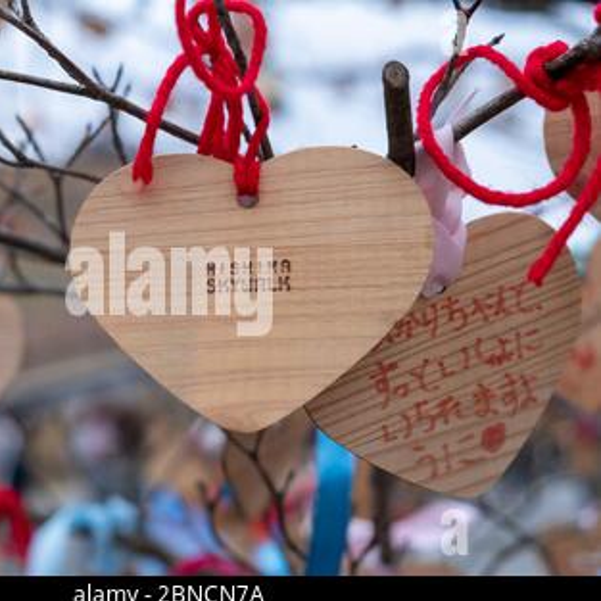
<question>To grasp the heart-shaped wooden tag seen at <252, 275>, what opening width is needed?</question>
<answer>0.087 meters.</answer>
